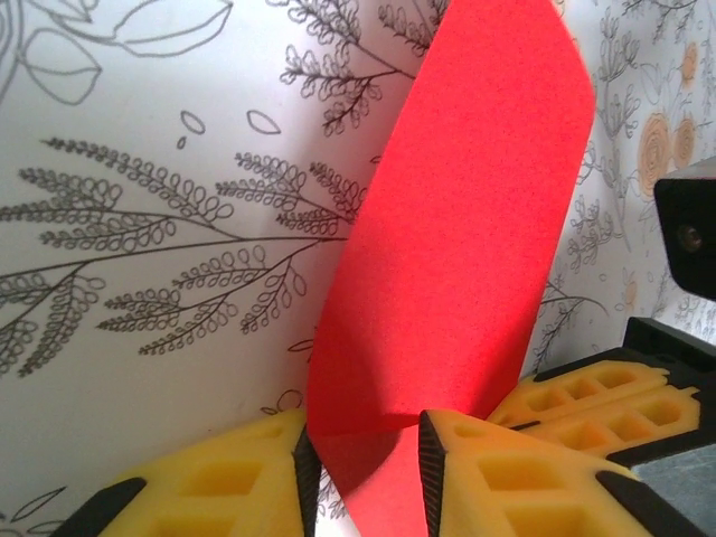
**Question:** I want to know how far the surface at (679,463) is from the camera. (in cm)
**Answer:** 10.6 centimeters.

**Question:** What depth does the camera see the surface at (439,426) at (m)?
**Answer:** 0.080 meters.

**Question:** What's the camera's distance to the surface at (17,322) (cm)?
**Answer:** 6.3 centimeters.

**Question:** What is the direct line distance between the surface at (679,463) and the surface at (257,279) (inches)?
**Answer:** 4.3 inches.

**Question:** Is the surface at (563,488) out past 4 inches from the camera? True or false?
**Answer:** False.

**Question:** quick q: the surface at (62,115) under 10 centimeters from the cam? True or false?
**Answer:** True.

